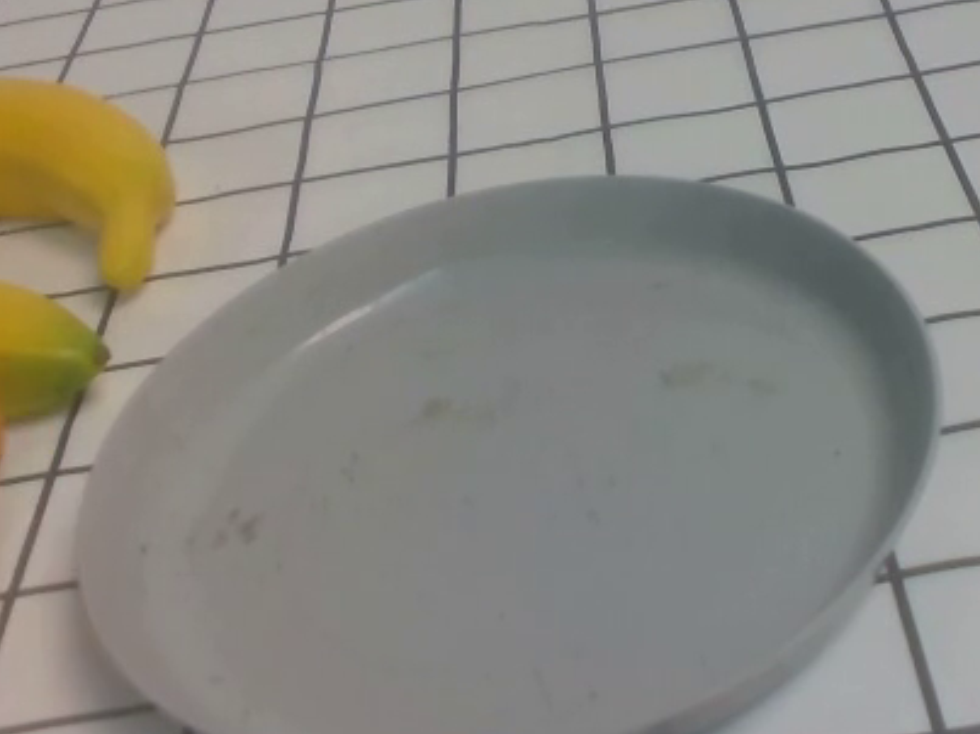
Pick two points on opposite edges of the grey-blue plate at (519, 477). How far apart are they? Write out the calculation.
Physical size ≈ 18.7 cm
Edge pixels: (106, 651), (921, 325)
Apparent size = √((921 − 106)² + (651 − 325)²) = 878 px
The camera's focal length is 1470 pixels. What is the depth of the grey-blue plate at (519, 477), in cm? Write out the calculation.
Distance from the camera = focal length × physical size / apparent size = 1470 × 18.7 / 878 = 31.3 cm
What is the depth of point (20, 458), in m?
0.374
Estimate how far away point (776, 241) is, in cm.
37.7
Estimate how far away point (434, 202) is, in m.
0.402
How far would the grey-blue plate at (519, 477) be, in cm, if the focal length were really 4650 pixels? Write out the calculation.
Distance from the camera = focal length × physical size / apparent size = 4650 × 18.7 / 878 = 99.0 cm
